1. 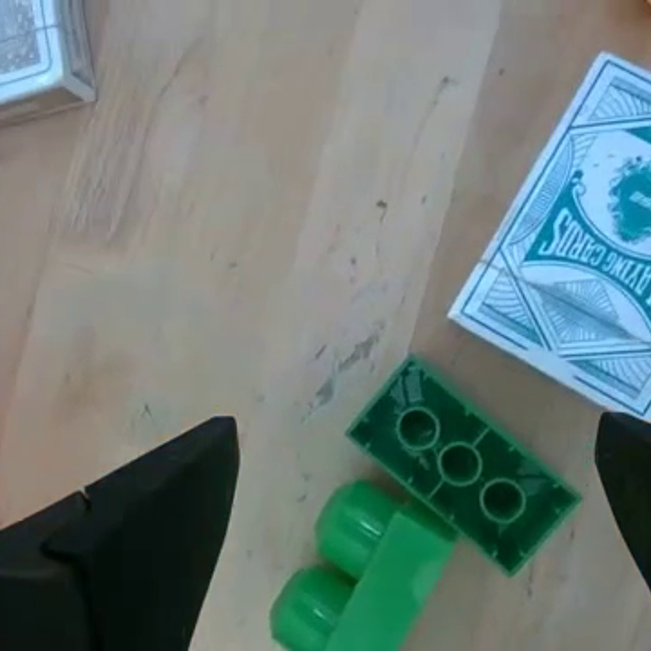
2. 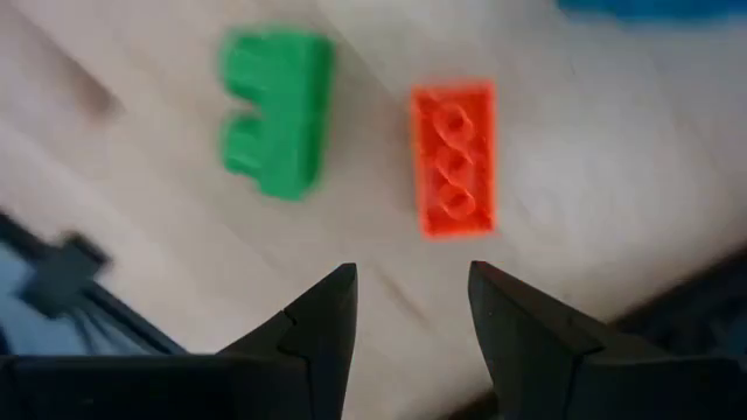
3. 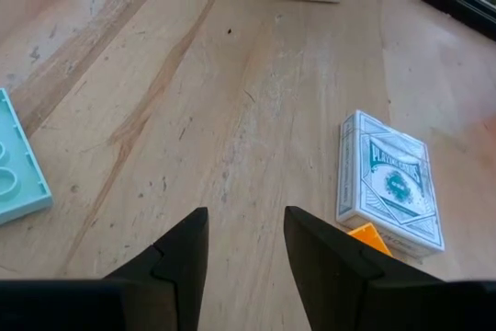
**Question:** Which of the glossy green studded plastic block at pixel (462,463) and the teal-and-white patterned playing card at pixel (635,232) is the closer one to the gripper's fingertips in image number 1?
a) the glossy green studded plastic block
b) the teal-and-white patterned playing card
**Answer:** a) the glossy green studded plastic block

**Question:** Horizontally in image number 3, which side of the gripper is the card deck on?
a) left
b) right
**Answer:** b) right

